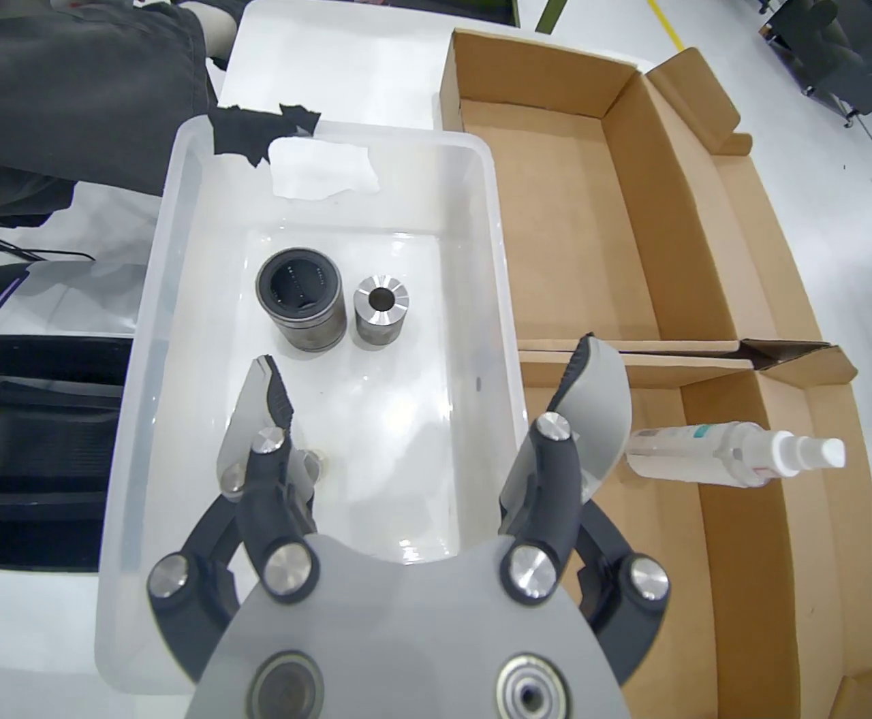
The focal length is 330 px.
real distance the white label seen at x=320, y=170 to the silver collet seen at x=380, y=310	4.3 in
